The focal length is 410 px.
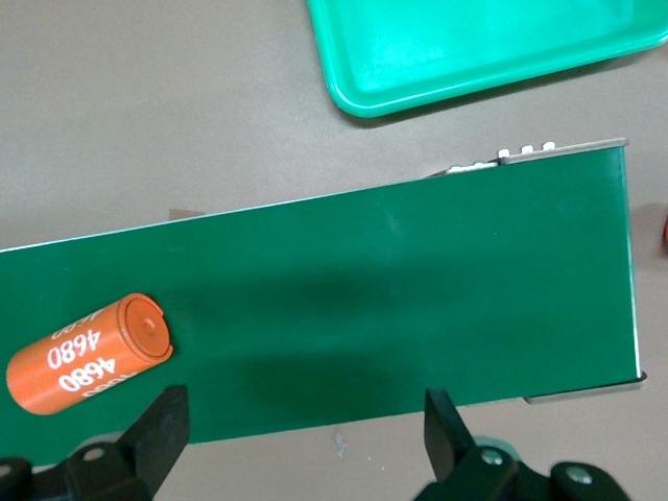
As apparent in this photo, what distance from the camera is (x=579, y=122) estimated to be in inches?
12.07

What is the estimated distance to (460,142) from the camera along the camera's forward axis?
31.1 cm

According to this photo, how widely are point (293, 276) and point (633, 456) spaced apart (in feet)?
1.09

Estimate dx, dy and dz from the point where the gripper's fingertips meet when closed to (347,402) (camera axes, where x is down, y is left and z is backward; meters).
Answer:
(0.038, -0.018, -0.099)

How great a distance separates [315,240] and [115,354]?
0.435 feet

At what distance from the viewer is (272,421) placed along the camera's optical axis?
0.869 ft

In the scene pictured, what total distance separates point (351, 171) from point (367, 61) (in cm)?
8.4

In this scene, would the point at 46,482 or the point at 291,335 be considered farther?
the point at 291,335

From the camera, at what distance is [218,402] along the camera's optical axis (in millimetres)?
265

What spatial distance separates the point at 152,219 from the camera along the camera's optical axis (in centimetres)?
32.5

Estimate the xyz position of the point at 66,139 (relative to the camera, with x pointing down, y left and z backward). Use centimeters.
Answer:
(-9.0, 21.6, -31.9)

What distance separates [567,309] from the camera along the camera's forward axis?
0.25 metres

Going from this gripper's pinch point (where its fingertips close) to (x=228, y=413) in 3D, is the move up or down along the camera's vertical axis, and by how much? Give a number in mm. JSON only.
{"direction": "down", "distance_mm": 47}

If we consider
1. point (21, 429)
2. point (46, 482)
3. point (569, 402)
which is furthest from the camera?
point (569, 402)

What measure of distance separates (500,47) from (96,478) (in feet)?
1.13

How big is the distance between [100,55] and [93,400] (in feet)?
0.84

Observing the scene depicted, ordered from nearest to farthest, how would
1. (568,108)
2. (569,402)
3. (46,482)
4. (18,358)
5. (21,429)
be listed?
(46,482), (18,358), (21,429), (568,108), (569,402)

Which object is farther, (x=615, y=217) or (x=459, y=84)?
(x=459, y=84)

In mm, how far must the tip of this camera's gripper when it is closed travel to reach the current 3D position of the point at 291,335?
97

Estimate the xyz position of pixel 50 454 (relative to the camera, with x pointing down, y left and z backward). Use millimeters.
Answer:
(137, 194, -271)

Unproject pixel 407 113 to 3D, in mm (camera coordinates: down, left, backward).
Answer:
(-107, -54, -309)

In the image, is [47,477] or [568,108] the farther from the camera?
[568,108]

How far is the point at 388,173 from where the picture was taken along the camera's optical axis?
0.32 m

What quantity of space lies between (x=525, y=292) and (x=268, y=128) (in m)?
0.22

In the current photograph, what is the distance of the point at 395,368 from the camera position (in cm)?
26.0

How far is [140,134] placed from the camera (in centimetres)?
31.7

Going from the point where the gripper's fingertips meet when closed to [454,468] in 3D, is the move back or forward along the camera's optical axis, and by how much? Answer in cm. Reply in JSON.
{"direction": "back", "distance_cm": 5.4}
